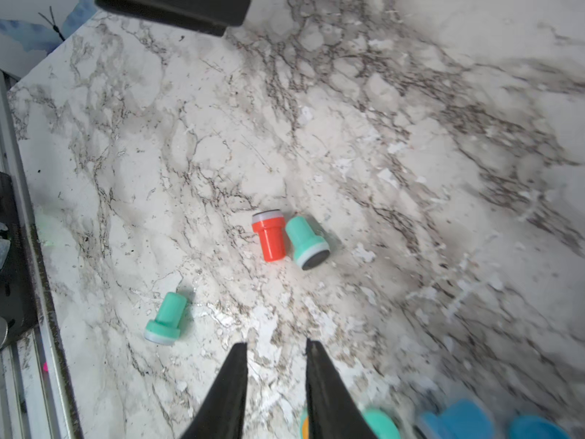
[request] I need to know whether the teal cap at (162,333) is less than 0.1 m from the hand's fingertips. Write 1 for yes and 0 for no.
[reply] 0
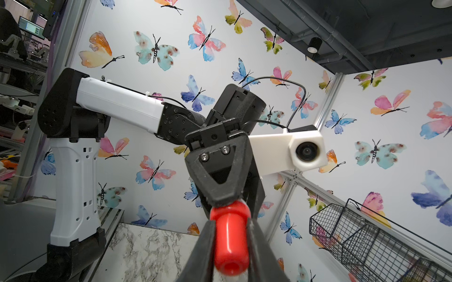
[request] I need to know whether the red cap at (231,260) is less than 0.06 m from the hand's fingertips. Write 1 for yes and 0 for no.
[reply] 1
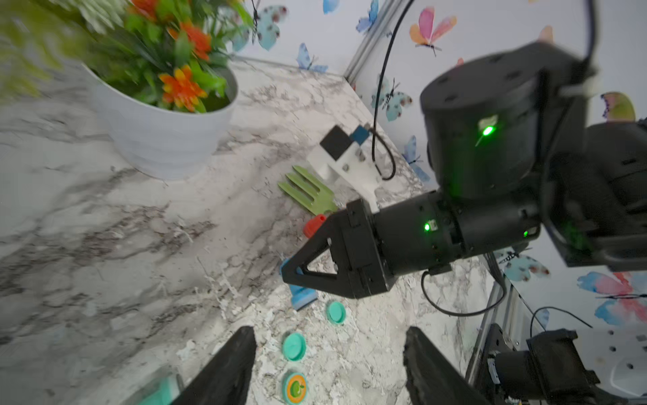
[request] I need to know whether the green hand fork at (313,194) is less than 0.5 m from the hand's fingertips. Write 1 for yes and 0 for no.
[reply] 1
